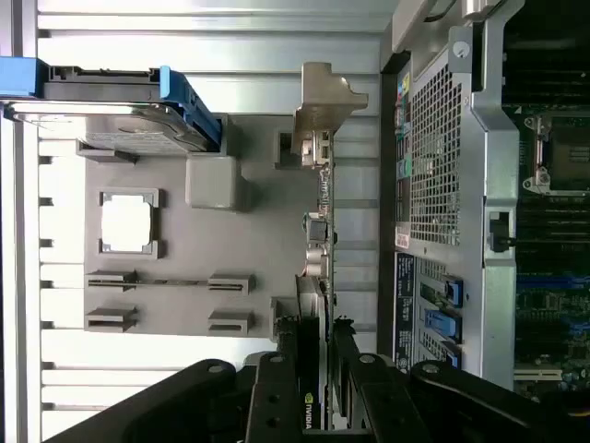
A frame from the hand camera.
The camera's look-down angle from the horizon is 87°.
